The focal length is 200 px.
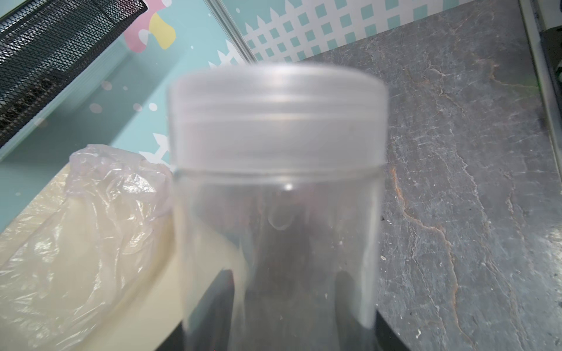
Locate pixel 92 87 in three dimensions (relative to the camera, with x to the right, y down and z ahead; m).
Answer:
(-0.451, -0.183, 0.461)

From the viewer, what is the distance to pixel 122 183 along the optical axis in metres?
0.162

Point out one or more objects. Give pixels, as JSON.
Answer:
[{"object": "jar", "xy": [277, 198]}]

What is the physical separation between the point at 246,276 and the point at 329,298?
36 mm

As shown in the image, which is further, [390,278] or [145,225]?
[390,278]

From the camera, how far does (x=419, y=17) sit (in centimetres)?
50.7

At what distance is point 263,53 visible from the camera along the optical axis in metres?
0.780

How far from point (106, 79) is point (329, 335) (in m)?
0.666

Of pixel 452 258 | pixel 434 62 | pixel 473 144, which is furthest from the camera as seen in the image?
pixel 434 62

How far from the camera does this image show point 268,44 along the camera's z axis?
29.01 inches

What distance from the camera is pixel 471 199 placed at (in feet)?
0.788

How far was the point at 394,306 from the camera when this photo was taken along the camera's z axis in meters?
0.226

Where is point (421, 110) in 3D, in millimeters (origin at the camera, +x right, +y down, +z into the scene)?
(238, -98, 340)

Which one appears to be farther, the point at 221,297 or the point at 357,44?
the point at 357,44

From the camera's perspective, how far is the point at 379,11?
0.533 metres

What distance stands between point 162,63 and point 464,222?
29.68 inches

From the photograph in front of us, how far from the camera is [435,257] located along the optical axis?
230 mm

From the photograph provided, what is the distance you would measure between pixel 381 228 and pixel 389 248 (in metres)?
0.025
